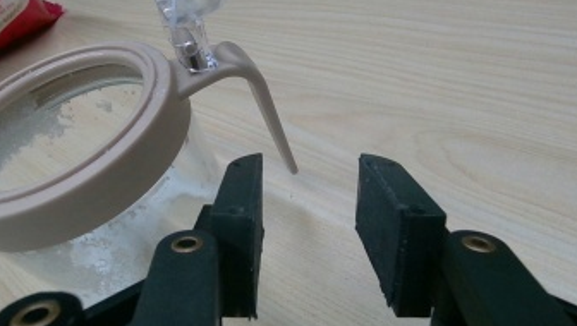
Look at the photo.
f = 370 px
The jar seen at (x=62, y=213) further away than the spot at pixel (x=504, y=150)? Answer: no
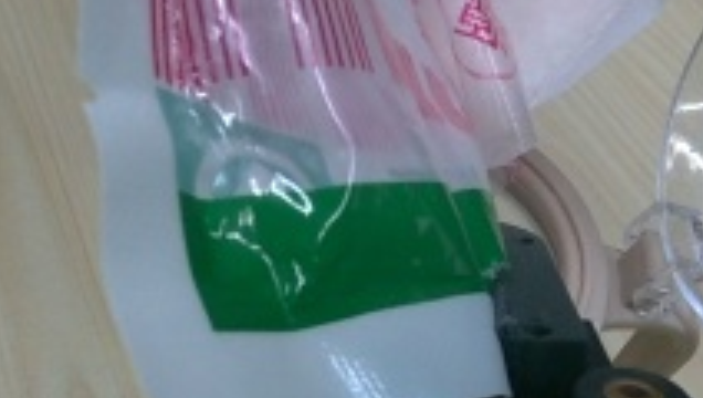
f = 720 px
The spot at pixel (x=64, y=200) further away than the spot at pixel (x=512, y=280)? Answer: yes
